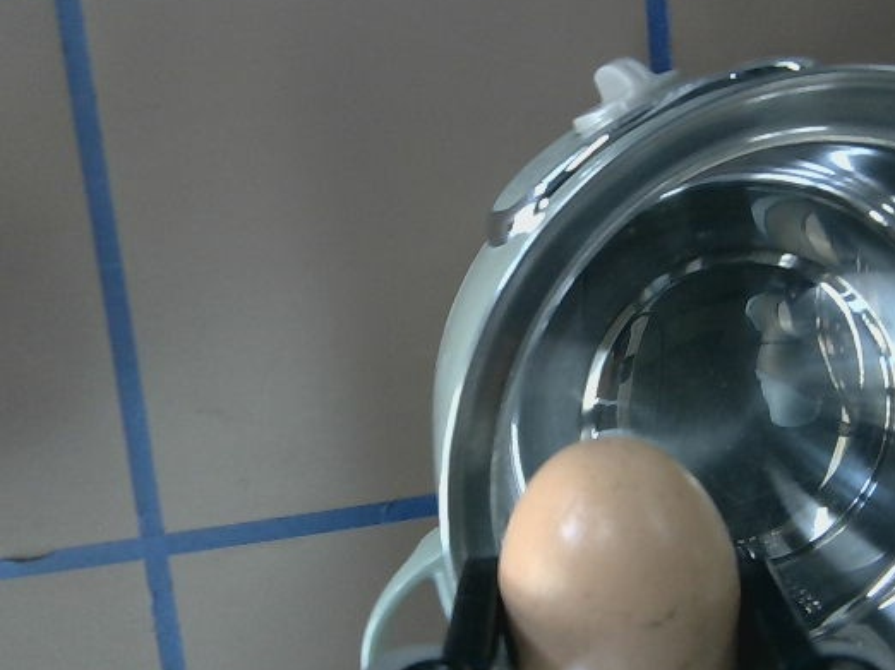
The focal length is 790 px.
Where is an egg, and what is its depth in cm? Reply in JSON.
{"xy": [619, 578], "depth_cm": 11.8}
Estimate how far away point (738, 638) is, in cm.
14.6
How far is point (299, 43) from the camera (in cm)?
33.0
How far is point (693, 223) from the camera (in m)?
0.306
